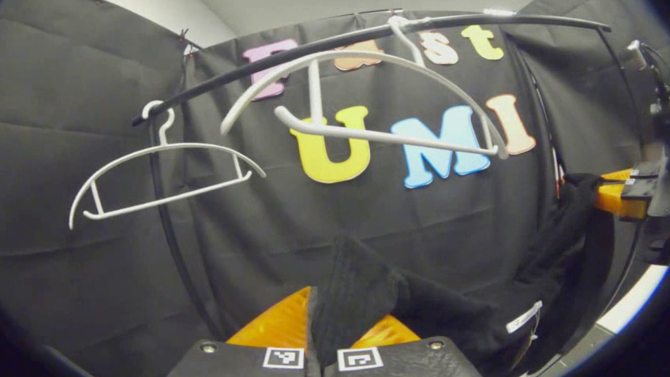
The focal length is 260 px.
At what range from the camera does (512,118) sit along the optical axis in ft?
2.475

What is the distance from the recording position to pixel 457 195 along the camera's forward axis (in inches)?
31.31

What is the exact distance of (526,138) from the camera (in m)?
0.758

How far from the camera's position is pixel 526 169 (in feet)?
2.459

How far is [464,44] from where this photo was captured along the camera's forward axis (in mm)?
763
